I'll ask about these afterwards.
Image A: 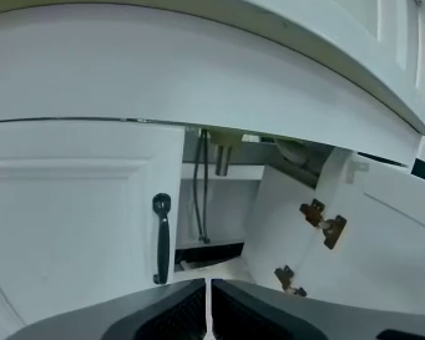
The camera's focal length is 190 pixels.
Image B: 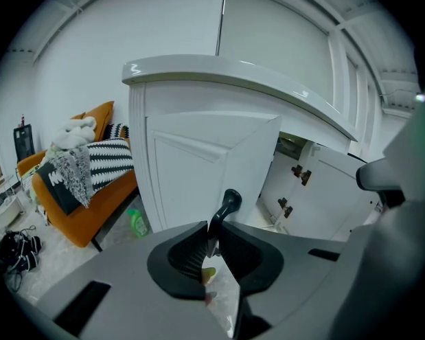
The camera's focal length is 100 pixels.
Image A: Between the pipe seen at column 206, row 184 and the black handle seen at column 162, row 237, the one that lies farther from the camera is the pipe.
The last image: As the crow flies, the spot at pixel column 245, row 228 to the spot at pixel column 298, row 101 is 13.5 inches.
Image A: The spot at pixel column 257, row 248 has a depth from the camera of 20.6 inches.
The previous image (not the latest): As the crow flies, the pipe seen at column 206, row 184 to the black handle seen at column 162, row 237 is 18.5 inches.
